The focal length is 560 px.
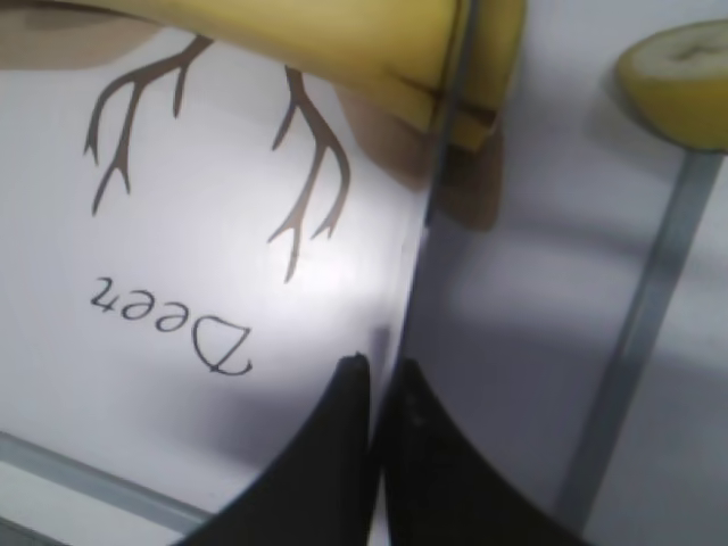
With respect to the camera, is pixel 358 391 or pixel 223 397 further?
pixel 223 397

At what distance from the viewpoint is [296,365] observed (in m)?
0.143

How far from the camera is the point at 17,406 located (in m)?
0.152

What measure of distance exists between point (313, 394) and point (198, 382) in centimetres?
3.0

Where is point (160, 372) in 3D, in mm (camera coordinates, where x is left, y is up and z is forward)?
(54, -31, 147)

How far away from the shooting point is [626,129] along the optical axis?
130 mm

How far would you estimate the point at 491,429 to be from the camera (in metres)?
0.140

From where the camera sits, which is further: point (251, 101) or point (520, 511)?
point (251, 101)

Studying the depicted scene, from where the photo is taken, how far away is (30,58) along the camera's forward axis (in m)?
0.143

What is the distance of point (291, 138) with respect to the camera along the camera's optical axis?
0.452 ft

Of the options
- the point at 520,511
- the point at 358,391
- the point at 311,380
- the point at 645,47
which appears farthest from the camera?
the point at 311,380

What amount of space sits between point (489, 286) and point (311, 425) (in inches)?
2.49

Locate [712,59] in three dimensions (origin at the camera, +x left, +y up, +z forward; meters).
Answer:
(-0.067, 0.038, 0.109)

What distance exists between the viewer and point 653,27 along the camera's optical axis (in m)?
0.127

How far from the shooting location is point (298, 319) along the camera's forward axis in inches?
5.58

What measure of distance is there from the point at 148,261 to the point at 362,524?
0.086 meters

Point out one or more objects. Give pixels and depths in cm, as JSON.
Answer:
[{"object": "banana", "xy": [342, 47], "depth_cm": 10.6}]

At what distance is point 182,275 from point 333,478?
3.32 inches
